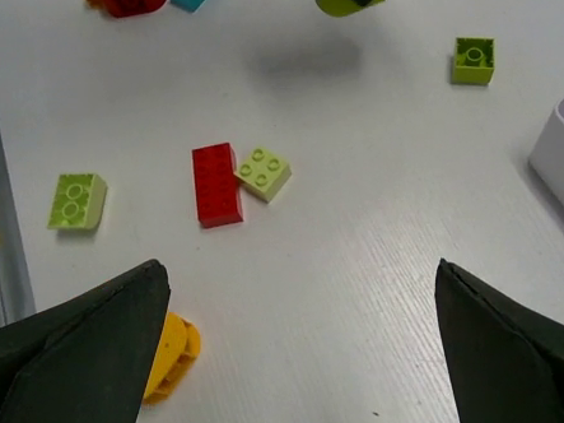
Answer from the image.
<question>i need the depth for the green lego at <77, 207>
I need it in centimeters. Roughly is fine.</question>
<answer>39 cm</answer>
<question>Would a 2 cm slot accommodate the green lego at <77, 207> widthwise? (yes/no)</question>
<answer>no</answer>
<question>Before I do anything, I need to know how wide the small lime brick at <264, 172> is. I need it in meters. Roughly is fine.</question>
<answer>0.03 m</answer>
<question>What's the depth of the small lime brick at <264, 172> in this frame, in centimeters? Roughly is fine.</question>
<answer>39 cm</answer>
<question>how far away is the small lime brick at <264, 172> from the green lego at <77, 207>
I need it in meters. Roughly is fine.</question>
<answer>0.15 m</answer>
